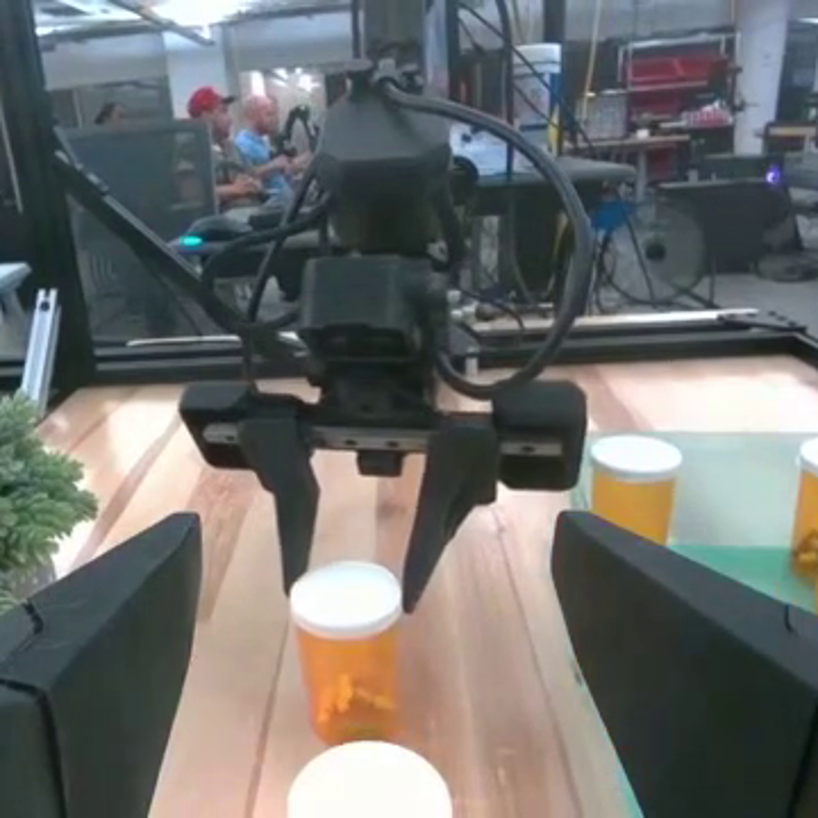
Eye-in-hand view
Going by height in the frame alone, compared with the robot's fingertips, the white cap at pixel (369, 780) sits lower.
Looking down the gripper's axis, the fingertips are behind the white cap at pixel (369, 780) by 3 inches.
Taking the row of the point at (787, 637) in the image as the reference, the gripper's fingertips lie above it.
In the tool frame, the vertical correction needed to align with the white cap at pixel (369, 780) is 5 inches down.
